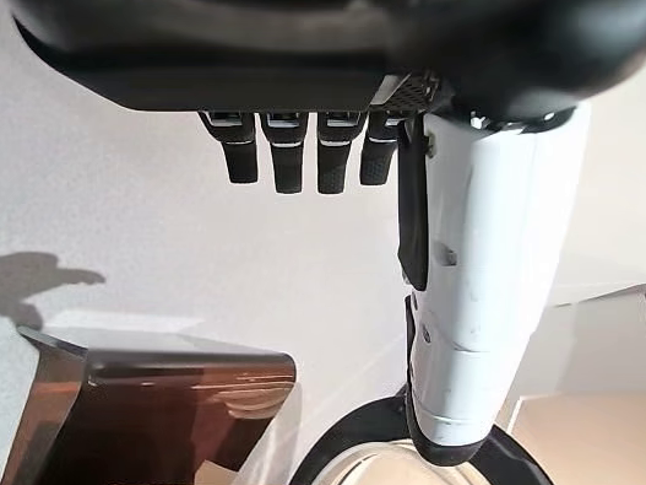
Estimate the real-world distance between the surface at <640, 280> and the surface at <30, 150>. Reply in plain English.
Around 197.5 centimetres.
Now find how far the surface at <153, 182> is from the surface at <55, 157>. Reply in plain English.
Roughly 18.3 centimetres in a straight line.
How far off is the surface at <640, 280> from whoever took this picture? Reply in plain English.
Looks like 155.3 centimetres.
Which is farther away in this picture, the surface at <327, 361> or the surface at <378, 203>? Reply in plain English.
I'd go with the surface at <378, 203>.
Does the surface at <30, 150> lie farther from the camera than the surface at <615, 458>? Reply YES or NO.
NO.
